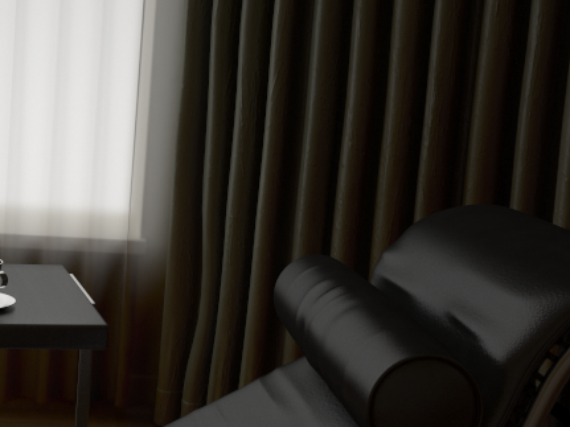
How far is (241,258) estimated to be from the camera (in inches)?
111

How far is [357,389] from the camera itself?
51.7 inches

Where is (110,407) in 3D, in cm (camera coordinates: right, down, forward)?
(-48, 54, 318)

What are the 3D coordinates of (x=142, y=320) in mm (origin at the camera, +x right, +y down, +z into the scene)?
(-376, 283, 3062)

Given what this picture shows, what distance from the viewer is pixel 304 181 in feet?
8.76

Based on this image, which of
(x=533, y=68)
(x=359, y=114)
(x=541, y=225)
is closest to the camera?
(x=541, y=225)

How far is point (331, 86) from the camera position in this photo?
2.64 metres

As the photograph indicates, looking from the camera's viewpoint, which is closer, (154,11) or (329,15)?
(329,15)

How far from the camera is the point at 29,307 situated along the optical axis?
207cm

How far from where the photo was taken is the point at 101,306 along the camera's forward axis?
3.04 meters

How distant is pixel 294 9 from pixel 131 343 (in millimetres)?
981

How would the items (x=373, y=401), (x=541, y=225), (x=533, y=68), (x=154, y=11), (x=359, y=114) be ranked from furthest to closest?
(x=154, y=11) > (x=359, y=114) > (x=533, y=68) > (x=541, y=225) > (x=373, y=401)

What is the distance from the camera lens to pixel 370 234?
8.84 ft

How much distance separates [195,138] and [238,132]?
7.3 inches

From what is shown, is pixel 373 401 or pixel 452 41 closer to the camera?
pixel 373 401

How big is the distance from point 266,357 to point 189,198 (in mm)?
452

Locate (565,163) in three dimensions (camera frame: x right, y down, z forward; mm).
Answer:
(552, -100, 2415)

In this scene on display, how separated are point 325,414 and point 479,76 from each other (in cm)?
114

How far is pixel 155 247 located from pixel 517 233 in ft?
5.25

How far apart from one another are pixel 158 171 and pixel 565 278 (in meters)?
1.78

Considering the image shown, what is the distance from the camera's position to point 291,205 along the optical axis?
2.77 metres

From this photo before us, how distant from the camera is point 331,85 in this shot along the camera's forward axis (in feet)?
8.68

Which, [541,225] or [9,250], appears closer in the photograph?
[541,225]
